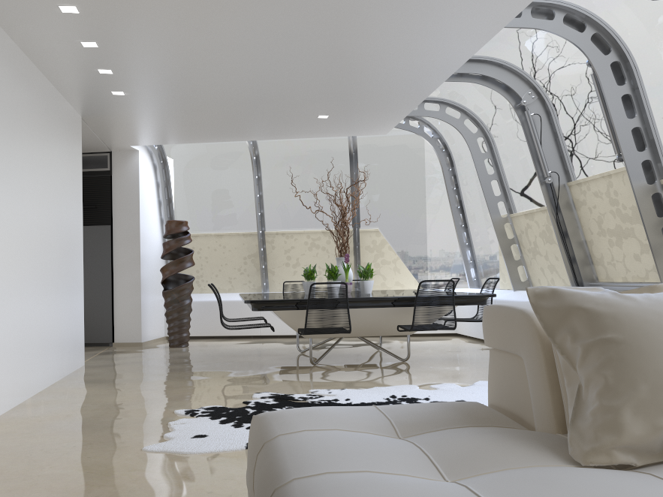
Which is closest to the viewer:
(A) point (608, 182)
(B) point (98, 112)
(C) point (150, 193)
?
(A) point (608, 182)

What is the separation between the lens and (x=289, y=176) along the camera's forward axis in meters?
10.7

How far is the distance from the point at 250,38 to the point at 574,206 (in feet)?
13.0

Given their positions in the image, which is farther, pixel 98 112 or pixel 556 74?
pixel 98 112

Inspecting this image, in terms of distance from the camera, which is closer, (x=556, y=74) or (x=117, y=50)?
(x=117, y=50)

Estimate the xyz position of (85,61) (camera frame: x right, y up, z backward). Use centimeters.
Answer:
(-216, 164, -586)

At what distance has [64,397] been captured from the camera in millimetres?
5511

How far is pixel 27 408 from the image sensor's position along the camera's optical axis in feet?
16.6

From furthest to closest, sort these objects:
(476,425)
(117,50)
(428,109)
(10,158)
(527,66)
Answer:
(428,109)
(527,66)
(117,50)
(10,158)
(476,425)

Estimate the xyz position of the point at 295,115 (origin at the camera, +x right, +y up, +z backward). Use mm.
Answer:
(-431, 1590, -7973)

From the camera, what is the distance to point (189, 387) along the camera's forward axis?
5.89m

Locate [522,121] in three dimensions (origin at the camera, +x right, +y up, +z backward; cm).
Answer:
(208, 137, -730)

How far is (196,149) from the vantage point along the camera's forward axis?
34.6ft

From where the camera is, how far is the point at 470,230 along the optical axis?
10500 millimetres

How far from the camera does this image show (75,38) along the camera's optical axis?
529 centimetres

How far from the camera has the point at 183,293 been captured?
941 centimetres

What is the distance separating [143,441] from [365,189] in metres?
7.19

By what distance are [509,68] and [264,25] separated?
318cm

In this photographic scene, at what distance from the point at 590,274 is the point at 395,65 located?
3.14 m

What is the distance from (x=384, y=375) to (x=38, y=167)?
12.2 ft

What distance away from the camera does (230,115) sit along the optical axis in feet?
26.0

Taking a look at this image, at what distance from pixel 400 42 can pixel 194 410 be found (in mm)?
3386
